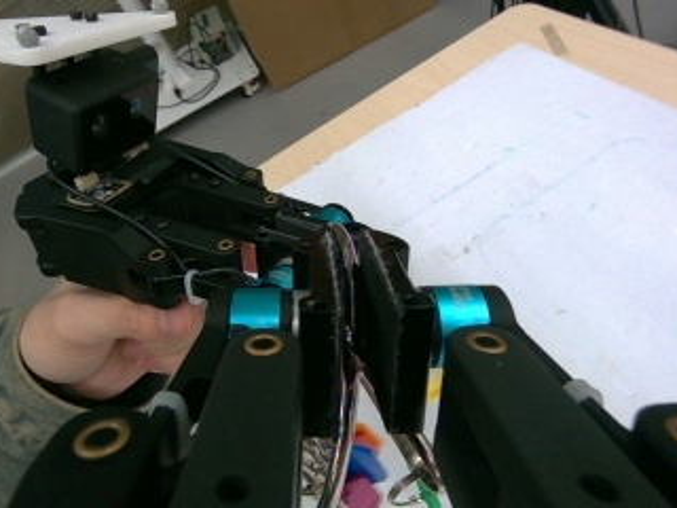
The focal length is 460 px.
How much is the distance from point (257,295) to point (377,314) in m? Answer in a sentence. The distance is about 0.024 meters.
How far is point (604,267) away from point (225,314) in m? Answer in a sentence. My estimate is 0.329 meters.
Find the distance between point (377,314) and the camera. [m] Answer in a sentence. Its depth is about 0.090 meters.
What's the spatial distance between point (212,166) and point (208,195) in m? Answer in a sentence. It comes to 0.019 meters.
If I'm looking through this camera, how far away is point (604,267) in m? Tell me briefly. 0.339 meters from the camera.
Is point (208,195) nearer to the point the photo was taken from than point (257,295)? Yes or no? No.
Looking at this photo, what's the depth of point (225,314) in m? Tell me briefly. Roughly 0.083 meters from the viewpoint.
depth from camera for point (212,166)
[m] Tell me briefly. Looks like 0.201 meters.
